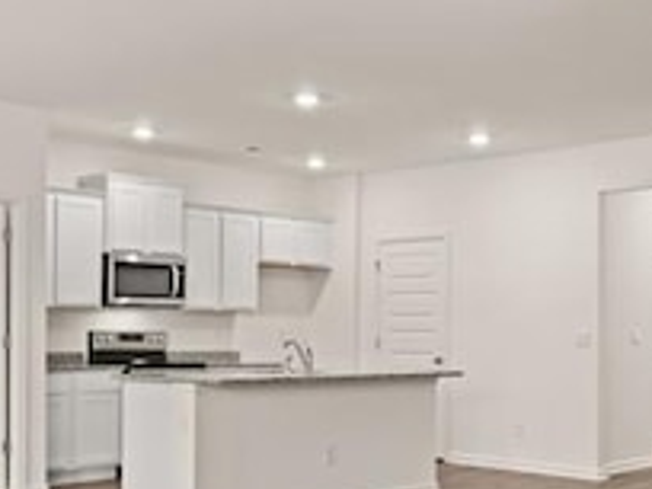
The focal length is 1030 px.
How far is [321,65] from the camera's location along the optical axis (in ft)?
19.2

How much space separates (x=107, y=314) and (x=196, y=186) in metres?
1.42

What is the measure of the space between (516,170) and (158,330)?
3372 mm

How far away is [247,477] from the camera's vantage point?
6050mm

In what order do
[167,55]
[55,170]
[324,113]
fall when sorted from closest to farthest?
[167,55], [324,113], [55,170]

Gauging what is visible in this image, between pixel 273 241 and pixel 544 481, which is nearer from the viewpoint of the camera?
pixel 544 481

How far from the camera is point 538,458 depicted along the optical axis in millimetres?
8380

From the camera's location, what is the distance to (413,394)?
7053 mm

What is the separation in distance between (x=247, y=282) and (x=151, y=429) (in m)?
3.13

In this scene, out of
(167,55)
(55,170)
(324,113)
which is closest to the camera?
(167,55)

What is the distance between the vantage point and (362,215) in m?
9.91

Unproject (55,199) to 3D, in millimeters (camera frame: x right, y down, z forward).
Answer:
(-2014, -318, 7875)

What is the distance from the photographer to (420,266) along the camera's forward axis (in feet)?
30.9

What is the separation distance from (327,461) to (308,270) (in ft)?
12.3

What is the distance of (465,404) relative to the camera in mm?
8976

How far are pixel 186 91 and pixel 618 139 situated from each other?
3.48m

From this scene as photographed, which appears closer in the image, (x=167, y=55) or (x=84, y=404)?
(x=167, y=55)

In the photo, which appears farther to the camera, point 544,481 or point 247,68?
point 544,481

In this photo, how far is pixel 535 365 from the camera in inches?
334

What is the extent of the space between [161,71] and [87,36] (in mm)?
733

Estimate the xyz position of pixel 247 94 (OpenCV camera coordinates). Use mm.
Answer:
(-481, -925, 6582)

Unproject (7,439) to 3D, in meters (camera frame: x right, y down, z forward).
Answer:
(-2.17, 1.34, 7.05)

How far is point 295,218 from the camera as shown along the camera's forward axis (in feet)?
31.8
